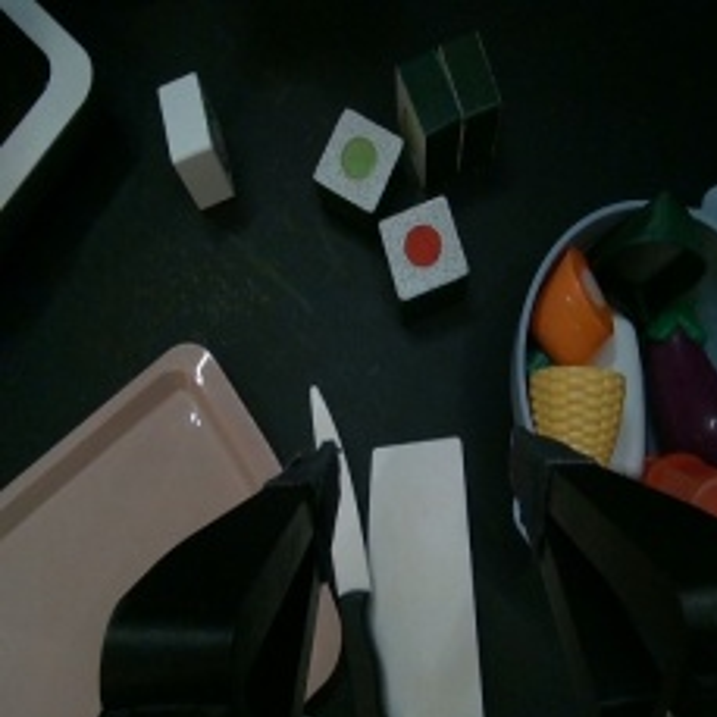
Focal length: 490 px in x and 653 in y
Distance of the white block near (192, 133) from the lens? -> 25.5 centimetres
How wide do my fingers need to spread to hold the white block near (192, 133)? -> 2.5 centimetres
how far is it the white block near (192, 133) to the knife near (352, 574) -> 19.0 centimetres
